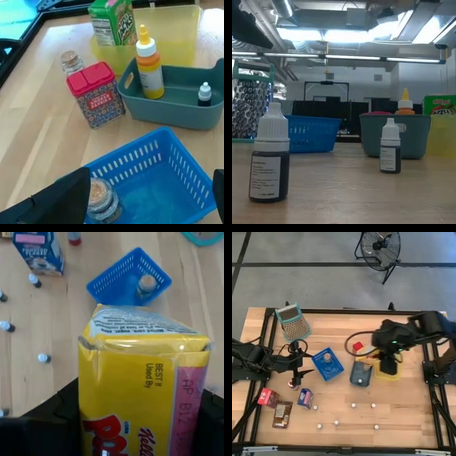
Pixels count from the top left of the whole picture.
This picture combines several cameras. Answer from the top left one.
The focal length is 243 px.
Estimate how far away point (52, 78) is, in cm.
50.2
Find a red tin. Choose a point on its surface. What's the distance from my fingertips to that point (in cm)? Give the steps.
Where the fingertips would meet: at (151, 179), depth: about 11.0 cm
Red tin: at (96, 94), depth: about 34.5 cm
Forward = object depth - fingertip depth = 34.5 - 11.0 = 23.5 cm
Right of the fingertips: about -5.5 cm
Down from the fingertips: about -7.9 cm
Distance = sqrt(forward^2 + right^2 + down^2) = sqrt(23.5^2 + (-5.5)^2 + (-7.9)^2) = 25.4 cm
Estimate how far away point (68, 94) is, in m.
0.459
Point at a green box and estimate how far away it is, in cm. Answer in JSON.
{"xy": [110, 21], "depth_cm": 38.6}
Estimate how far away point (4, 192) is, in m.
0.352
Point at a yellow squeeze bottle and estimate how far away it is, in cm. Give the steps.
Position in the image: (147, 63)
Edge pixels: (137, 63), (160, 60)
Span in the image = sqrt((160 - 137)^2 + (63 - 60)^2) = 23 px
Real span: about 3.4 cm
Depth = focal length * real span / span in the image = 243 * 3.4 / 23 = 35.9 cm
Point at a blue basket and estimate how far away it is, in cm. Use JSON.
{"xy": [144, 186], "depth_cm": 31.0}
